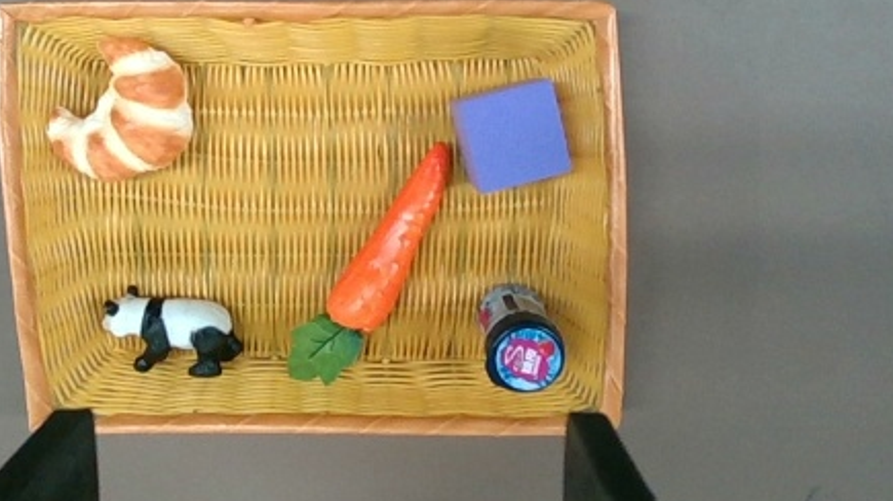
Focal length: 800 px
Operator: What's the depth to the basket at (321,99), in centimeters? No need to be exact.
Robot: about 56 centimeters
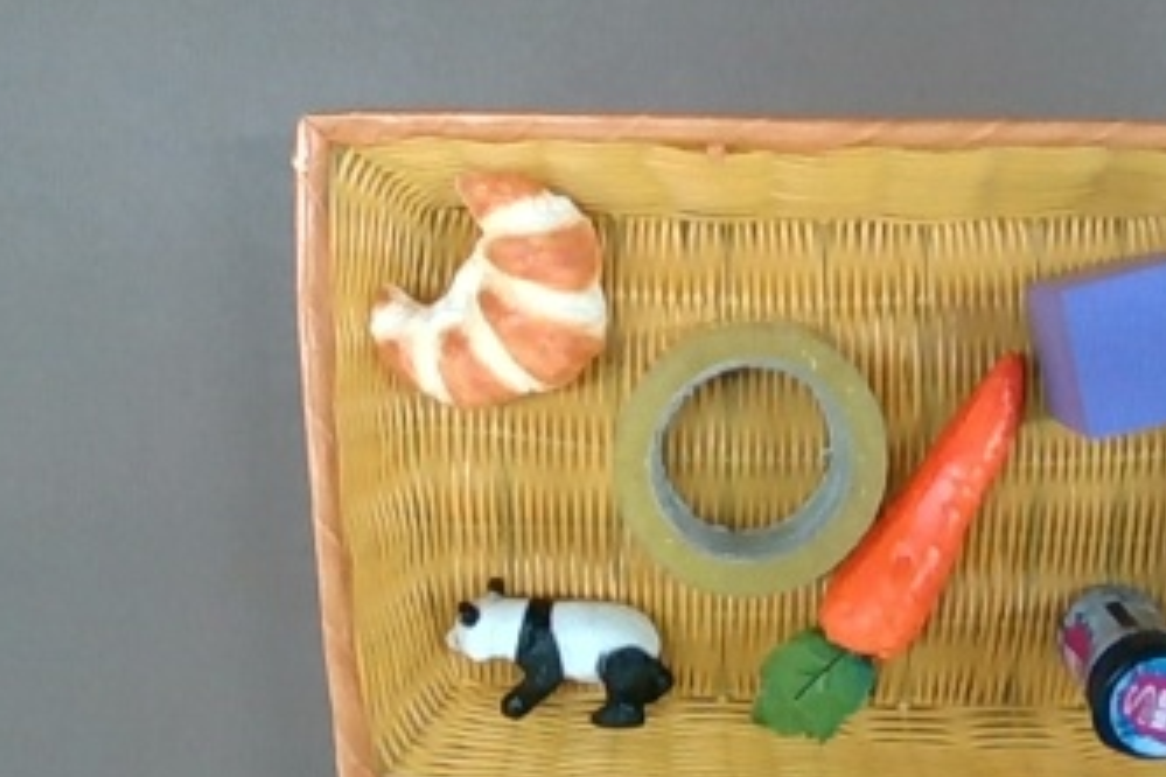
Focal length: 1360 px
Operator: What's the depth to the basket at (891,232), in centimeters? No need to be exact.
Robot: about 58 centimeters
